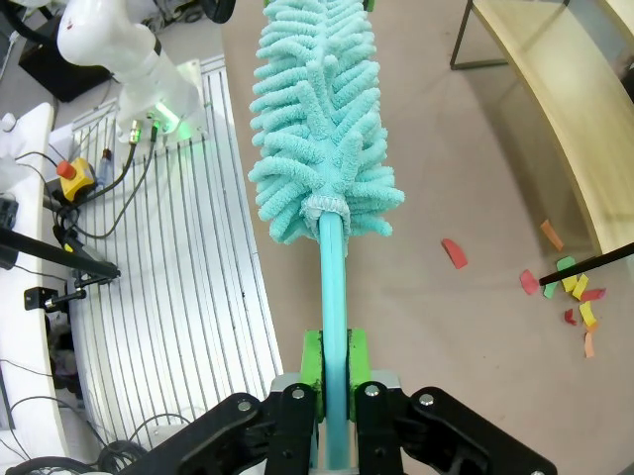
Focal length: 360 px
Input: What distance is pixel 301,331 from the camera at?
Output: 484 millimeters
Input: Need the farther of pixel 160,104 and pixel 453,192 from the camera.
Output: pixel 160,104
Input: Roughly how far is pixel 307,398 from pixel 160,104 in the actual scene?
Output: 725 millimeters
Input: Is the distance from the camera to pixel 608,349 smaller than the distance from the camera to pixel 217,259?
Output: yes
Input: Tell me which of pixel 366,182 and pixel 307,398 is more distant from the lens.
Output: pixel 366,182
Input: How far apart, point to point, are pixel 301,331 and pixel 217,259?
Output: 265 millimeters
